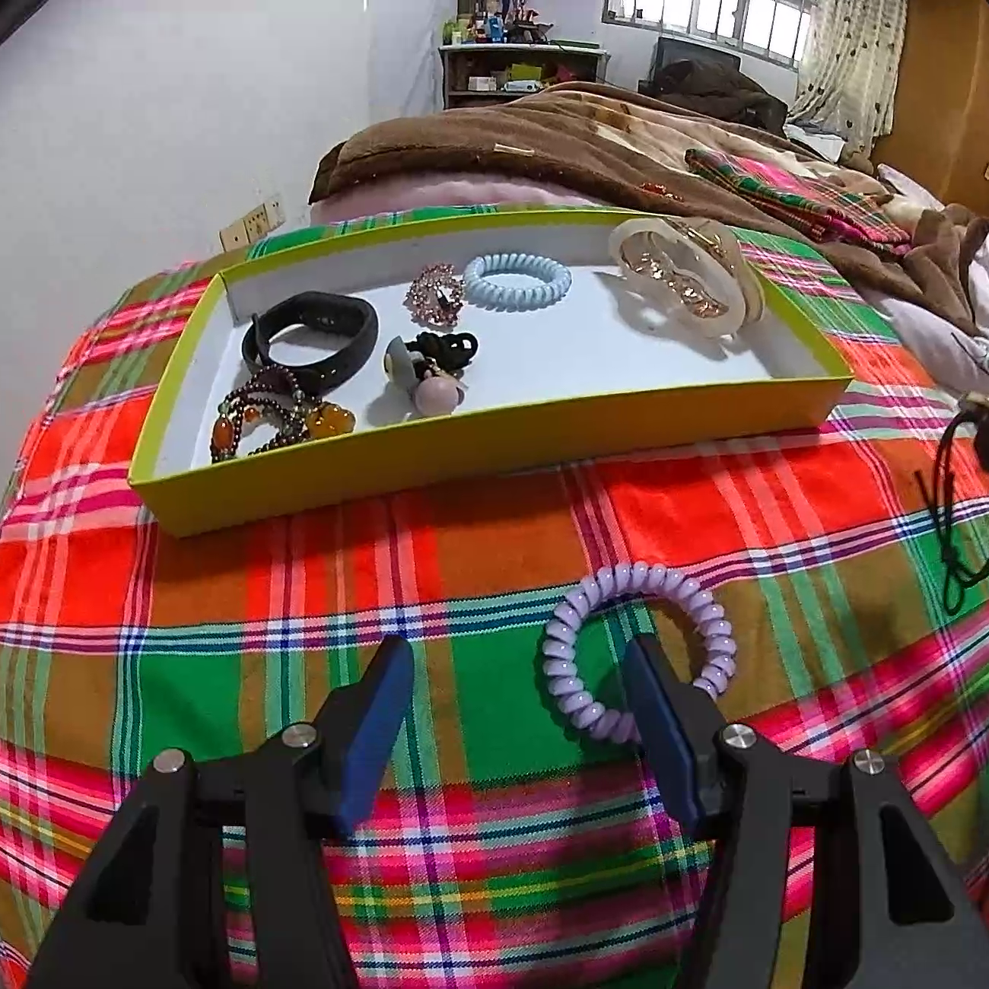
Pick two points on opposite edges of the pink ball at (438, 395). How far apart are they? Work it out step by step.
Actual size ~ 1.7 cm
Edges: (413, 395), (459, 395)
Size in the image = 459 - 413 = 46 px
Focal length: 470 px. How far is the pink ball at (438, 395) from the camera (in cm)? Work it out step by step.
Depth = focal length * actual size / size in the image = 470 * 1.7 / 46 = 17.4 cm
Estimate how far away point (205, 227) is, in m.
0.720
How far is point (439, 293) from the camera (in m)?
0.206
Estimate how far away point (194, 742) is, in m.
0.105
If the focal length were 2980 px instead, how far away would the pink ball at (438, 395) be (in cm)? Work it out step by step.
Depth = focal length * actual size / size in the image = 2980 * 1.7 / 46 = 110.1 cm
